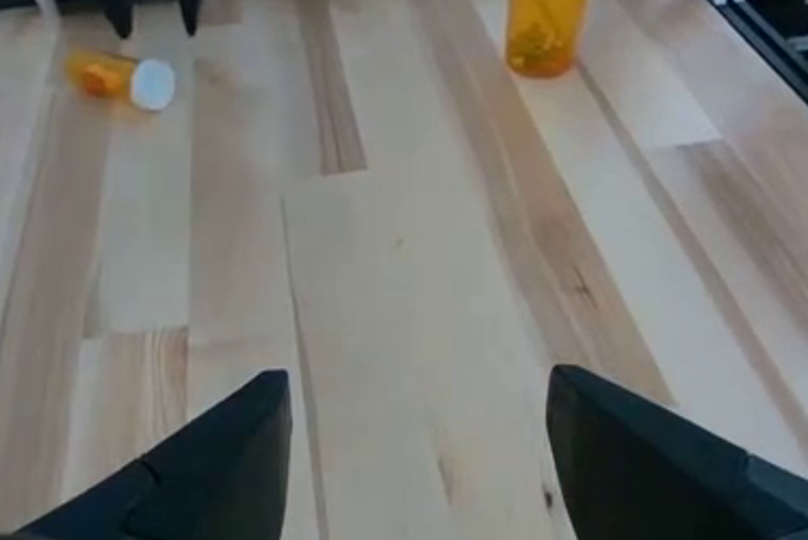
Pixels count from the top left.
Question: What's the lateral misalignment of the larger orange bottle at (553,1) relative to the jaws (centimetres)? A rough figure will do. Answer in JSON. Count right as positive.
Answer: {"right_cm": 9}

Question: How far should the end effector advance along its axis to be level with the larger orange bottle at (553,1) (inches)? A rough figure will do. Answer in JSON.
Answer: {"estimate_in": 11}

